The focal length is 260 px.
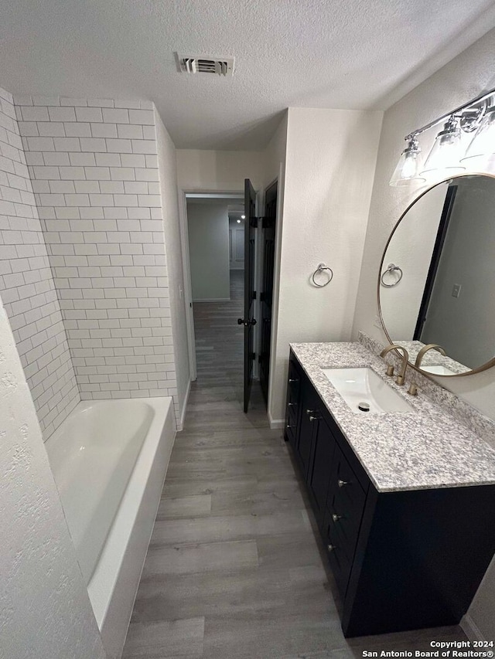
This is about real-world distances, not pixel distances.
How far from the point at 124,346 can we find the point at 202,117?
174 cm

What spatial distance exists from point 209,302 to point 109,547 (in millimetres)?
5799

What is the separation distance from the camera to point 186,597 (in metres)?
1.28

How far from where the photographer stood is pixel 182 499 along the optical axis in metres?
1.77

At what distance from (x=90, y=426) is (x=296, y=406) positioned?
1.62m

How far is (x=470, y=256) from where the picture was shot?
3.84 ft

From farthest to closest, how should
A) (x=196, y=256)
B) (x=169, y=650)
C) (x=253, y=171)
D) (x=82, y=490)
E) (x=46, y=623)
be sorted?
(x=196, y=256), (x=253, y=171), (x=82, y=490), (x=169, y=650), (x=46, y=623)

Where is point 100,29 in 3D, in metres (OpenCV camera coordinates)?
(-0.58, -1.18, 1.02)

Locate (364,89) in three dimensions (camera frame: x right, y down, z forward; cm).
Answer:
(64, -131, 142)

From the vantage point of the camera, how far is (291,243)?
186 cm

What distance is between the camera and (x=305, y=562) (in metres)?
1.43

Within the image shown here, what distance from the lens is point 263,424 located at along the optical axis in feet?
8.12

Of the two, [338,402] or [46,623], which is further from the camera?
[338,402]

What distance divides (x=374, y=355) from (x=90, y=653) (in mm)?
1909

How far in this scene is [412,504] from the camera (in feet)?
2.99

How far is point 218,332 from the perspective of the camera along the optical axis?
185 inches

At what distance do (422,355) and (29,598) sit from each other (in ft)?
5.57

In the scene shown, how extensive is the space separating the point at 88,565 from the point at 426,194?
2615mm

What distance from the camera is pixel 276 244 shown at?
80.2 inches

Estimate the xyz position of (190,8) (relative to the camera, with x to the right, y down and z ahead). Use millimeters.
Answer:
(-203, -1148, 929)

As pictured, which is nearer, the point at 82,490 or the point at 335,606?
the point at 335,606

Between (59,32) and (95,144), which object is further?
(95,144)

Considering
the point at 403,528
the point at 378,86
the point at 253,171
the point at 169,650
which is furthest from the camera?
the point at 253,171
